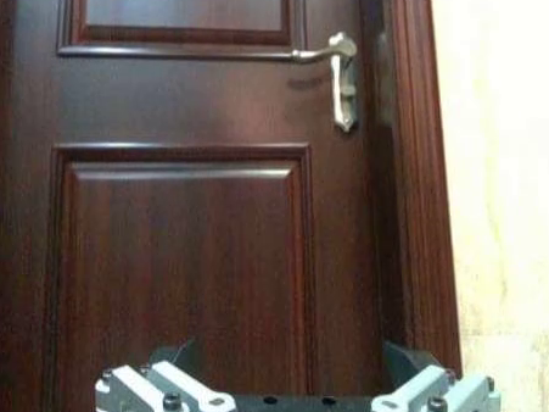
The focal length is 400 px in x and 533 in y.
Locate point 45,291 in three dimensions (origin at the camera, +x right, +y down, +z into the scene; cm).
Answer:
(-37.2, 10.4, 63.6)

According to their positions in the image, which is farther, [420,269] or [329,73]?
[329,73]

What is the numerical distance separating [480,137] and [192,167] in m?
0.484

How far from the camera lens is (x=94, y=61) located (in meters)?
0.705

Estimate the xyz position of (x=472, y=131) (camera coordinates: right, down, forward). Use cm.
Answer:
(32.7, -9.3, 65.4)

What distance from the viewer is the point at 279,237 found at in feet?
2.279

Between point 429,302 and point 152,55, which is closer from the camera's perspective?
point 429,302

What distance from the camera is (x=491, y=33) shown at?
0.688m

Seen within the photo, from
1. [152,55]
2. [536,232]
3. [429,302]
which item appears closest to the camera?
[429,302]

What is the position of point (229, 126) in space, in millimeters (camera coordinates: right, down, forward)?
(-80, -108, 714)

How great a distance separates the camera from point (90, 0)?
0.722m

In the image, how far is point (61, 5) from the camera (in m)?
0.714

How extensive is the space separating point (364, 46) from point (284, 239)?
0.312 meters

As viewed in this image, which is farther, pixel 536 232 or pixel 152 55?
pixel 152 55

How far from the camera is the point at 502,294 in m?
0.614

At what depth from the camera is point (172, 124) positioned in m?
0.703

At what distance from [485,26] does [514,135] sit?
0.152 m

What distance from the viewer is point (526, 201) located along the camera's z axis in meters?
0.644

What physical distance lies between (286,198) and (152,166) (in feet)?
0.779

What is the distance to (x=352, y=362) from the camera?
0.673 meters

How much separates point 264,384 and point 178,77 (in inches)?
16.99

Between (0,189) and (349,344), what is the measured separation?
2.030 feet

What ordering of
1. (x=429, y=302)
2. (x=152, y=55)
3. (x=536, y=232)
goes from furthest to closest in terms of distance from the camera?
(x=152, y=55)
(x=536, y=232)
(x=429, y=302)
